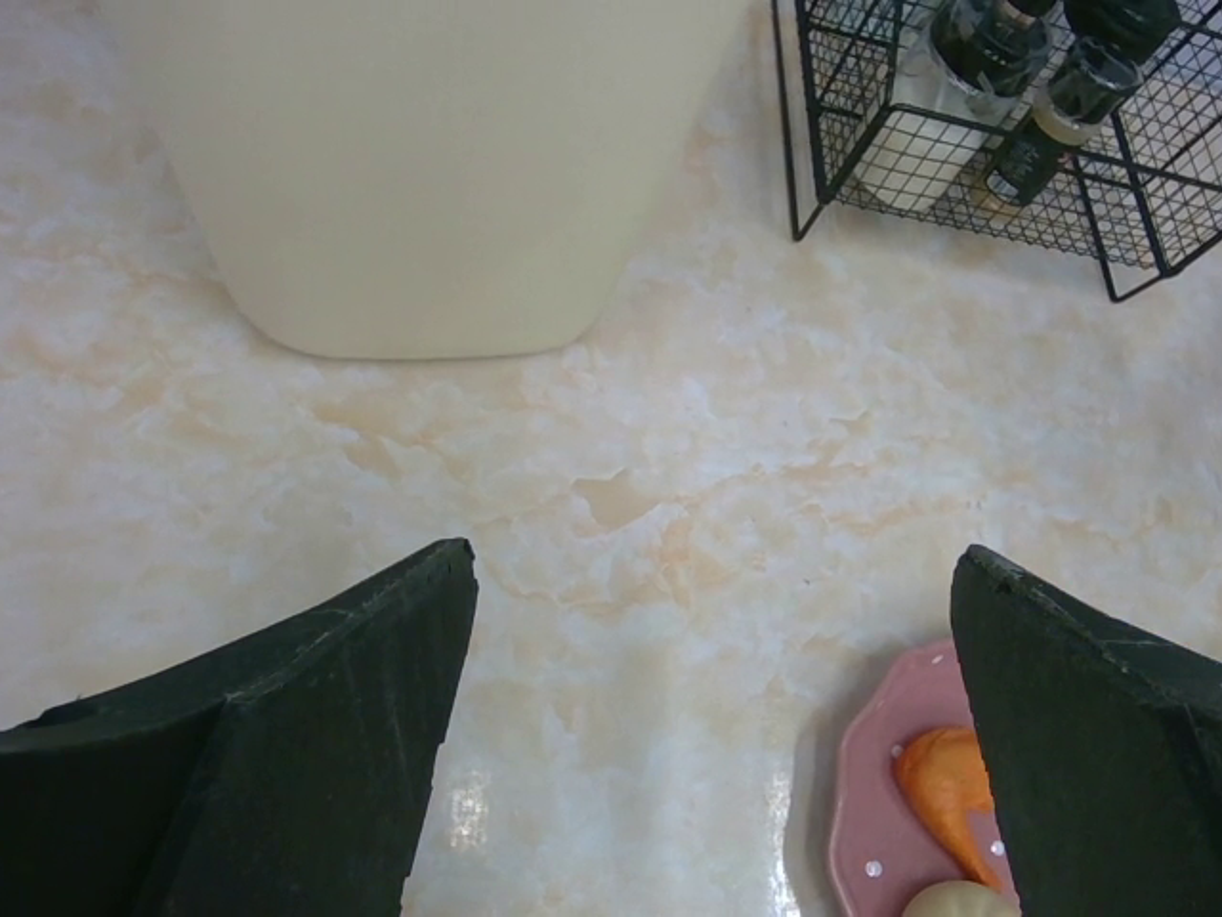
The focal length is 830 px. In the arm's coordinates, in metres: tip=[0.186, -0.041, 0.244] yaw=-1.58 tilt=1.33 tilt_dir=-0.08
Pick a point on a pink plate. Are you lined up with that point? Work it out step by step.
Pink plate: at (890, 860)
Spot straight below the gripper: (539, 732)
Error right in the image ≈ 0.159 m
Error up in the image ≈ -0.050 m
Image right, in the arm's axes = (cos(yaw), sin(yaw)) = (cos(-1.58), sin(-1.58)) = (-0.009, -1.000)
Image up, in the arm's axes = (-sin(yaw), cos(yaw)) = (1.000, -0.009)
Move = error right × image right + error up × image up = 0.159 × (-0.009, -1.000) + (-0.050) × (1.000, -0.009) = (-0.051, -0.159) m
Target = tip + move = (0.186, -0.041) + (-0.051, -0.159) = (0.135, -0.200) m
Length of the move = √((-0.051)² + (-0.159)²) = 0.167 m
Lined up (within 0.02 m)? 0.167 ≥ 0.02, so no
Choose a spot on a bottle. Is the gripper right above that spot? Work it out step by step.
Bottle: at (974, 56)
Spot straight below the gripper: (539, 732)
Error right in the image ≈ 0.168 m
Error up in the image ≈ 0.312 m
Image right, in the arm's axes = (cos(yaw), sin(yaw)) = (cos(-1.58), sin(-1.58)) = (-0.009, -1.000)
Image up, in the arm's axes = (-sin(yaw), cos(yaw)) = (1.000, -0.009)
Move = error right × image right + error up × image up = 0.168 × (-0.009, -1.000) + 0.312 × (1.000, -0.009) = (0.310, -0.171) m
Target = tip + move = (0.186, -0.041) + (0.310, -0.171) = (0.496, -0.212) m
Length of the move = √(0.310² + (-0.171)²) = 0.354 m
Lined up (within 0.02 m)? 0.354 ≥ 0.02, so no
